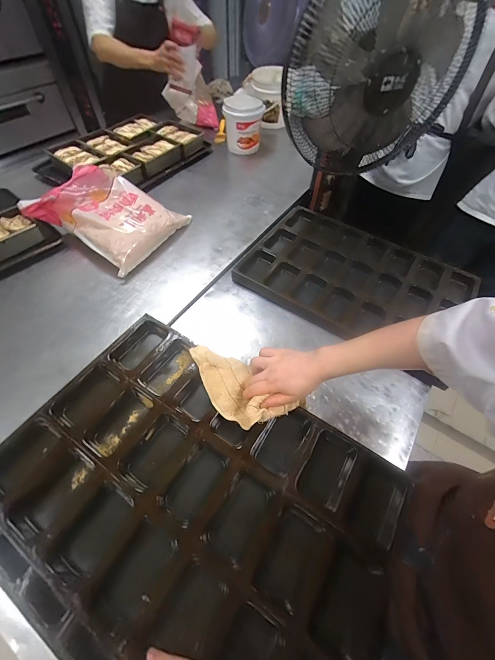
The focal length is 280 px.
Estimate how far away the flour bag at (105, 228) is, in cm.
84.6
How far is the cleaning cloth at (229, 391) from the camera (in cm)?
52.5
